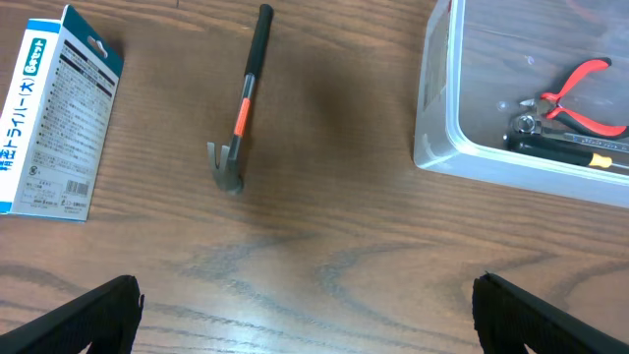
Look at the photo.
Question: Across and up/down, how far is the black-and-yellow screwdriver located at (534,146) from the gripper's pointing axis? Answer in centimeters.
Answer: 21.0 centimeters to the right, then 3.5 centimeters down

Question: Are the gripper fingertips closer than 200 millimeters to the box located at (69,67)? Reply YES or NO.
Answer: NO

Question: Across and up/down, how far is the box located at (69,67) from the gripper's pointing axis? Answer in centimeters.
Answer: 17.7 centimeters to the left, then 4.4 centimeters up

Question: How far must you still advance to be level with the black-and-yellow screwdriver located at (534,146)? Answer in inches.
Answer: 8.5 inches

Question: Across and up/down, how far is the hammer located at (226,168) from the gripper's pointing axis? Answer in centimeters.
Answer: 7.3 centimeters to the left, then 3.6 centimeters down

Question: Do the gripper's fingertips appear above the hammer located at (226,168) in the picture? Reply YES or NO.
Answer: NO

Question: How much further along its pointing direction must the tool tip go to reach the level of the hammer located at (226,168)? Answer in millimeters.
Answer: 166 millimeters

